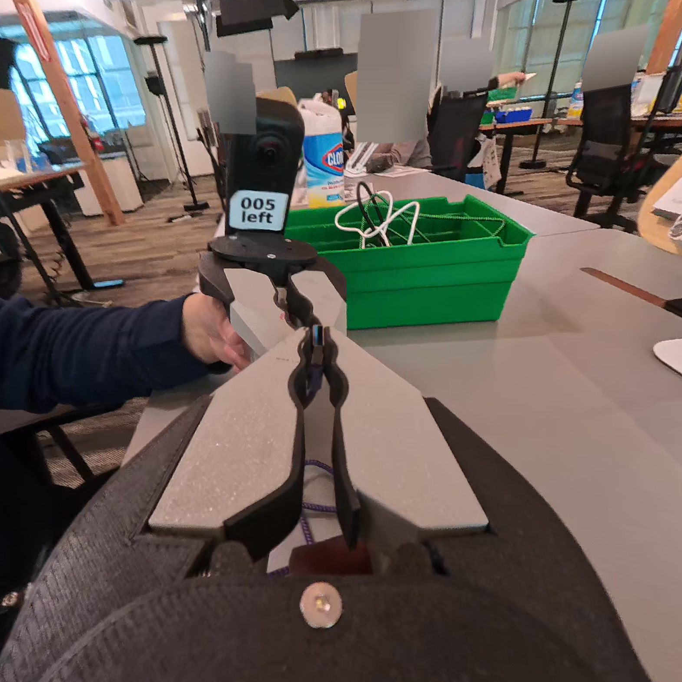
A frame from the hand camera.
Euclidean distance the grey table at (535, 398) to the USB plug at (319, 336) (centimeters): 26
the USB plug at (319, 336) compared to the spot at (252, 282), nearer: USB plug at (319, 336)
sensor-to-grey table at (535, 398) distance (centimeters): 31
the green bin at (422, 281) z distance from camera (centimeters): 39
